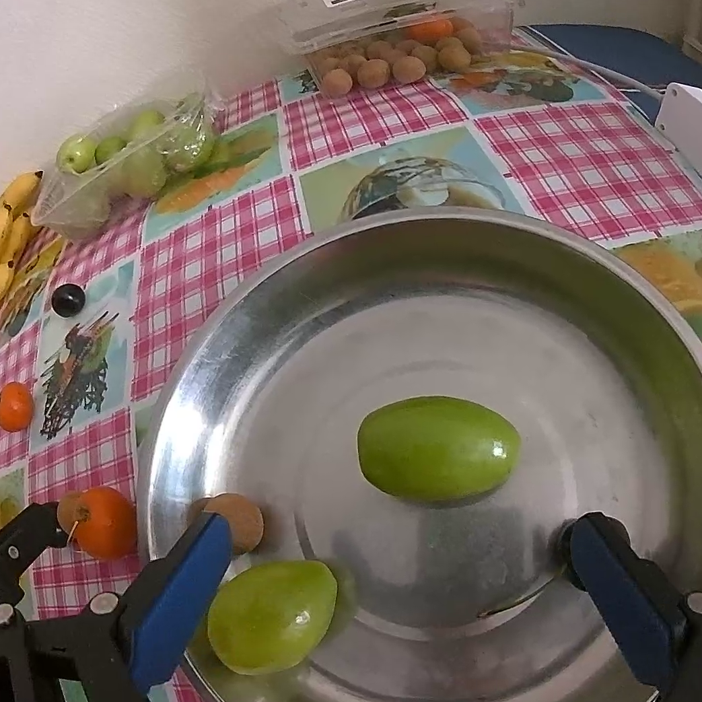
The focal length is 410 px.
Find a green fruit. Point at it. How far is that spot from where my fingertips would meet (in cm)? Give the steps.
Where the fingertips would meet: pixel (401, 511), depth: about 12.9 cm
Green fruit: pixel (432, 447), depth: about 13.2 cm
Forward = object depth - fingertip depth = 13.2 - 12.9 = 0.3 cm
Right of the fingertips: about 1.0 cm
Down from the fingertips: about -2.0 cm
Straight-line distance = sqrt(forward^2 + right^2 + down^2) = sqrt(0.3^2 + 1.0^2 + (-2.0)^2) = 2.3 cm
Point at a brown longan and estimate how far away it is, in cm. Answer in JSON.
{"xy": [372, 74], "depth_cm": 25.5}
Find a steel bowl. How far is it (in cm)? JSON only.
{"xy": [435, 694], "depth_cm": 13.0}
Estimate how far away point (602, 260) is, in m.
0.14
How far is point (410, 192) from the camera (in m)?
0.21
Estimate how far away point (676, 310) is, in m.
0.13
